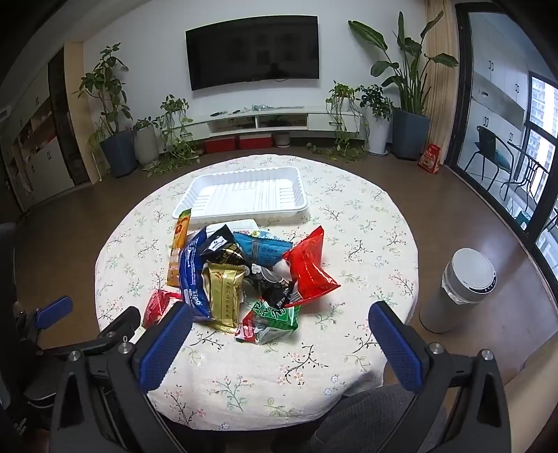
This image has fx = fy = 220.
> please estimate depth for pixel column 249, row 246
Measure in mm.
It's roughly 267 mm from the lens.
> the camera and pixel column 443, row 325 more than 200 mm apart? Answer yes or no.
Yes.
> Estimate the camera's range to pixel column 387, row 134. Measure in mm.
The camera is 1760 mm from pixel column 387, row 134.
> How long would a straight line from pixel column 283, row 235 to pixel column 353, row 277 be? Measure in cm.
Estimated: 14.0 cm.
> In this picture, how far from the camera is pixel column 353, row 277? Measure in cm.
Its depth is about 29.3 cm.
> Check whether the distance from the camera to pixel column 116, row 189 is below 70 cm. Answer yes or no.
No.
